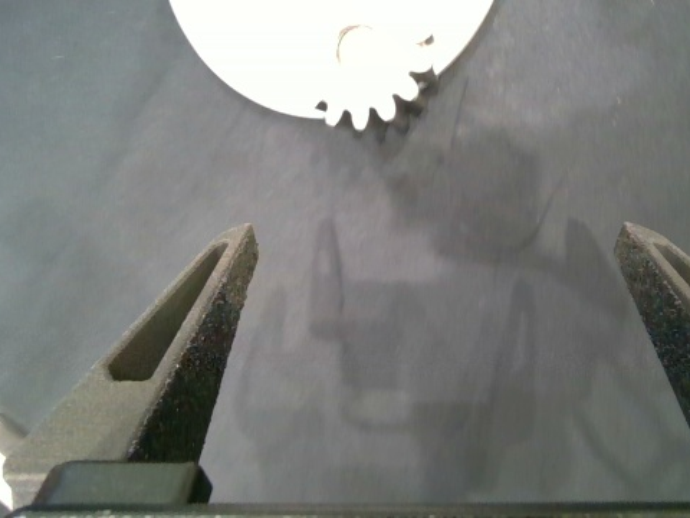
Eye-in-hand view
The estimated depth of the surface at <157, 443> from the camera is 3.0in.
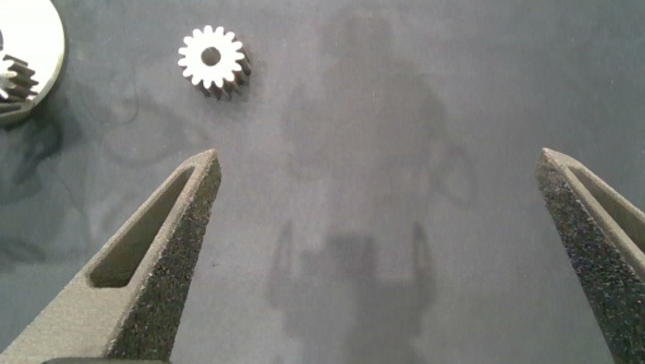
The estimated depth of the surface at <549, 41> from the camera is 13.6in.
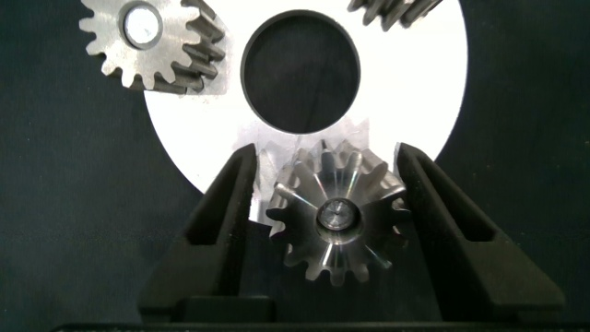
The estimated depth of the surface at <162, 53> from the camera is 4.0in.
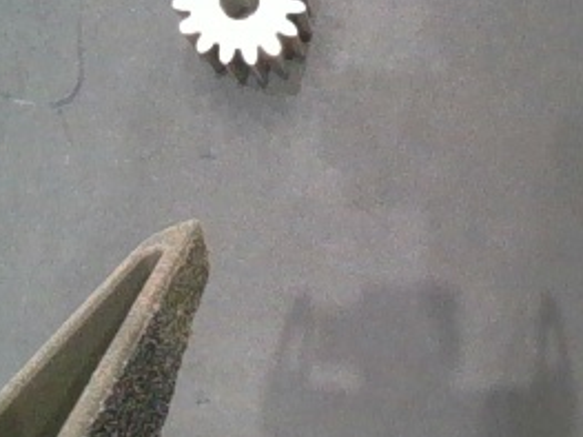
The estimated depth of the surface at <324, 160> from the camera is 12.2in.
